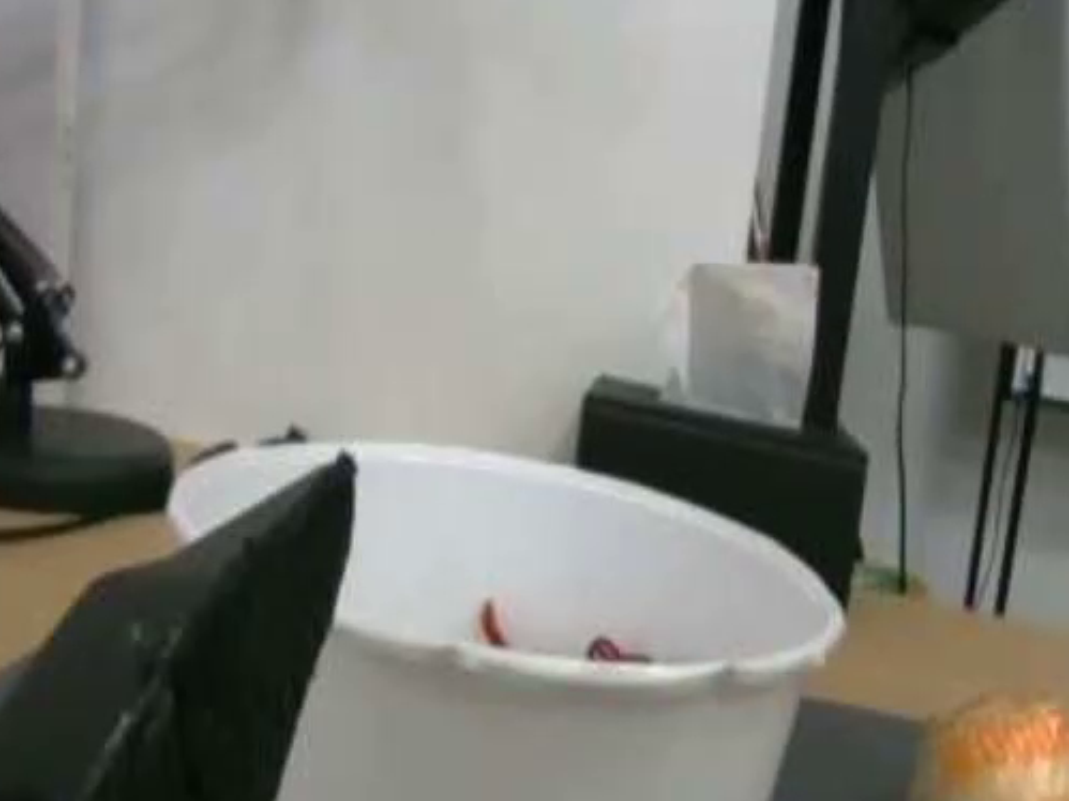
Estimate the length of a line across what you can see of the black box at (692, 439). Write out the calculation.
True size ≈ 19.8 cm
Edge pixels: (592, 388), (858, 525)
Size in the image = √((858 − 592)² + (525 − 388)²) = 299 px
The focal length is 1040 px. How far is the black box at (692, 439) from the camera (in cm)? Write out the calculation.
Depth = focal length × true size ÷ size in the image = 1040 × 19.8 ÷ 299 = 68.9 cm
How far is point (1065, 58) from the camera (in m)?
1.669
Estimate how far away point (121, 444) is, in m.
0.689
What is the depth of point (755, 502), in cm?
72.3
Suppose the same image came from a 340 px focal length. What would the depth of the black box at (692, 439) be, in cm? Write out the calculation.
Depth = focal length × true size ÷ size in the image = 340 × 19.8 ÷ 299 = 22.5 cm
